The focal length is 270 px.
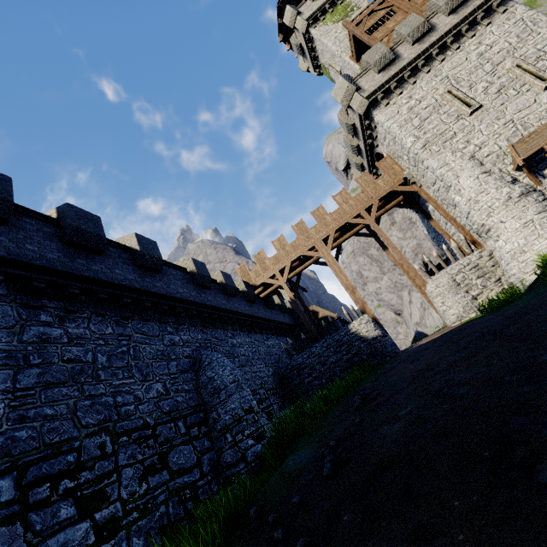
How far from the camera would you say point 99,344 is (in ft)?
30.0

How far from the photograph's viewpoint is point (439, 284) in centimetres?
1658

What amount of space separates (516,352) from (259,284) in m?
17.8

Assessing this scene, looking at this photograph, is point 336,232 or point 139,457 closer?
point 139,457

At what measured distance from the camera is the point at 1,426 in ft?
19.6

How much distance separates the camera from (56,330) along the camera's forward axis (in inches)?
324

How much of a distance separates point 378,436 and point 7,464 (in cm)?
784

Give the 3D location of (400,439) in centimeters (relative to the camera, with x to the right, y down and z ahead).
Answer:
(239, 312, 514)

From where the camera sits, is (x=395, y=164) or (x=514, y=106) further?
(x=395, y=164)

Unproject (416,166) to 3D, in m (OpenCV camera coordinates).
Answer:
(9.32, -6.98, 17.80)

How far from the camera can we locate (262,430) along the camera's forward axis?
36.4ft

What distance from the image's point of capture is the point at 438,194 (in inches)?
695

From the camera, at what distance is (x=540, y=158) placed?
45.7 feet

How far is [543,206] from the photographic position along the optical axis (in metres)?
12.9

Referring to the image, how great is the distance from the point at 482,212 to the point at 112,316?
18.3 m

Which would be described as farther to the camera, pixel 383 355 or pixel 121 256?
pixel 383 355

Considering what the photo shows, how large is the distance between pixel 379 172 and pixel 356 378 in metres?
19.0

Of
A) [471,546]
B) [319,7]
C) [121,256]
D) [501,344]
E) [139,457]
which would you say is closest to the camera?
[471,546]

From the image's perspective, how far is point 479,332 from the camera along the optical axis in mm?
9148

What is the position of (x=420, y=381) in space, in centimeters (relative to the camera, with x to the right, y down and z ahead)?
(419, 308, 778)

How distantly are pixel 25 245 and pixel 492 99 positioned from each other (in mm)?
23218

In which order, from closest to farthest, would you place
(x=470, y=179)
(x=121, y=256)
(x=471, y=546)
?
1. (x=471, y=546)
2. (x=121, y=256)
3. (x=470, y=179)

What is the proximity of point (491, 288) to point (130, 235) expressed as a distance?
1941 centimetres
